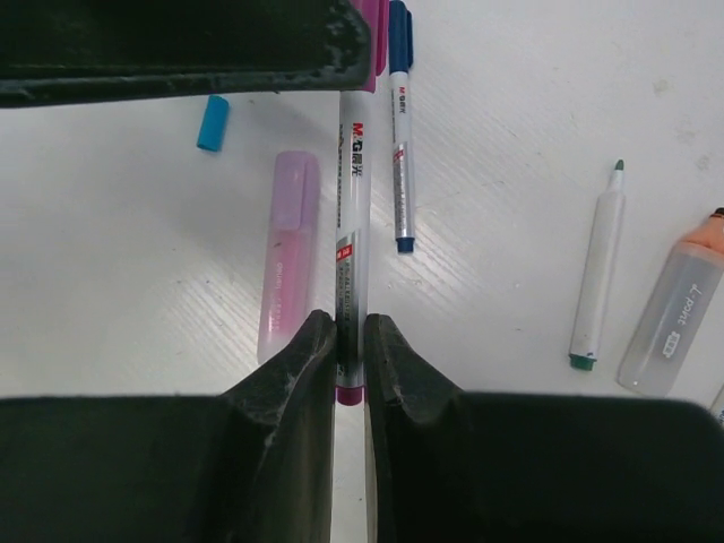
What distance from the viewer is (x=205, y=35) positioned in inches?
3.15

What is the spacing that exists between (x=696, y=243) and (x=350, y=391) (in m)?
0.196

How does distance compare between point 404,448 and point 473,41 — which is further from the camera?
point 473,41

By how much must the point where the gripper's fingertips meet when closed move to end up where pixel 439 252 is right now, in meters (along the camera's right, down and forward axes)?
(0.046, -0.027, 0.092)

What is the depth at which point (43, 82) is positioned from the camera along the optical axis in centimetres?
6.8

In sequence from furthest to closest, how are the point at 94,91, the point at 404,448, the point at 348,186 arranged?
the point at 348,186 → the point at 94,91 → the point at 404,448

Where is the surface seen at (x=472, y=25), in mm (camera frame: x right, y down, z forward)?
(64, -137, 249)

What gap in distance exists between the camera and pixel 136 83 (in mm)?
75

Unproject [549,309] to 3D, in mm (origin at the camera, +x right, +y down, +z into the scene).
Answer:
(100, 22, 233)

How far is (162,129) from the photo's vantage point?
262 millimetres

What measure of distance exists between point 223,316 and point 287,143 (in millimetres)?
105

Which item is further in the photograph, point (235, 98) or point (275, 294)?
point (235, 98)

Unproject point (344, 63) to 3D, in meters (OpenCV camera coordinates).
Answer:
(-0.003, -0.042, 0.091)

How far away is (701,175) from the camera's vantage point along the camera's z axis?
23.1 centimetres

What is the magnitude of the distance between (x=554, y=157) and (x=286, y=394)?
0.216 m

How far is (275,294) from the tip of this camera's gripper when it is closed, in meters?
0.095

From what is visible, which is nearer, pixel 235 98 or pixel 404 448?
pixel 404 448

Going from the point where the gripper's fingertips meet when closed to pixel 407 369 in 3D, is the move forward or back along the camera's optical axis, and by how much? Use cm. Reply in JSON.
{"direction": "back", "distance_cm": 5.6}

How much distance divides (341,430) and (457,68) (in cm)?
21.0

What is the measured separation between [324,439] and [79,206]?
0.242 m

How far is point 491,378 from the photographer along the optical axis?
233 mm

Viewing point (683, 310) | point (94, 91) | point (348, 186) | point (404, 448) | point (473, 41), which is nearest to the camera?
point (404, 448)

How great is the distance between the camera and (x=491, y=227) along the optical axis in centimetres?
23.9

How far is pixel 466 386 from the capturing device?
23.4 centimetres

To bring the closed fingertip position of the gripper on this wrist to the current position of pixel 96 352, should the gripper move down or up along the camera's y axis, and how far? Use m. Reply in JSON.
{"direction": "down", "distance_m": 0.030}

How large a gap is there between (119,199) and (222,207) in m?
0.064

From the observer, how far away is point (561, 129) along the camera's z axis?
0.240 m
